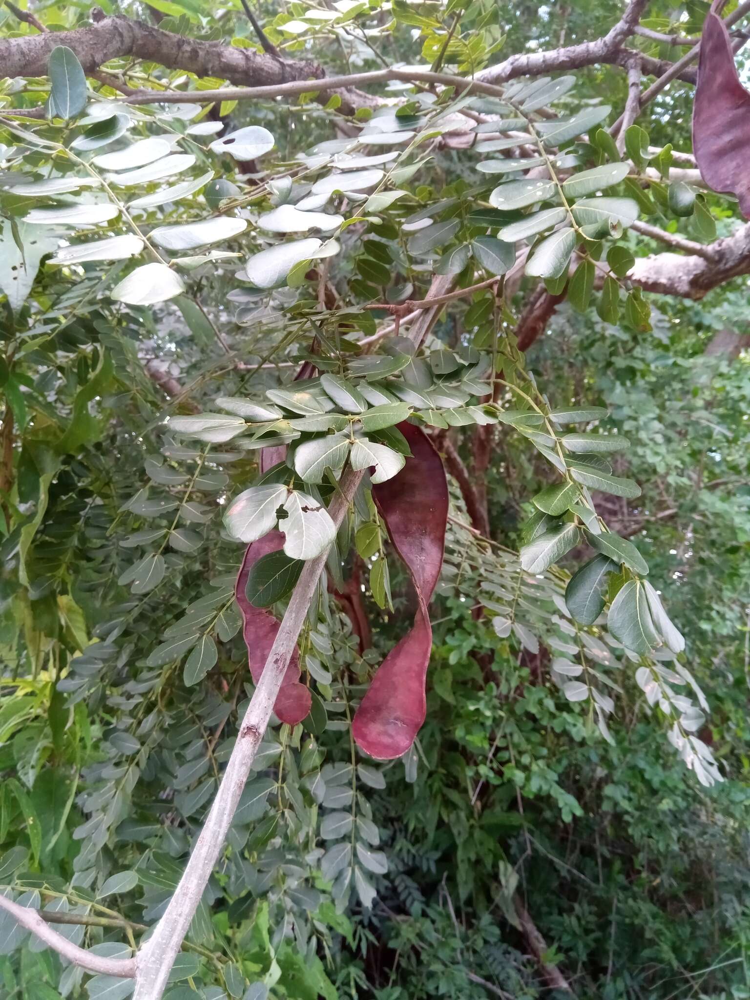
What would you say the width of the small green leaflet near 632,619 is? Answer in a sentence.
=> The breadth of the small green leaflet near 632,619 is about 2.0 cm.
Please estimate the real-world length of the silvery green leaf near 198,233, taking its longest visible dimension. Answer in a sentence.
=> From one end to the other, the silvery green leaf near 198,233 is roughly 4.4 cm.
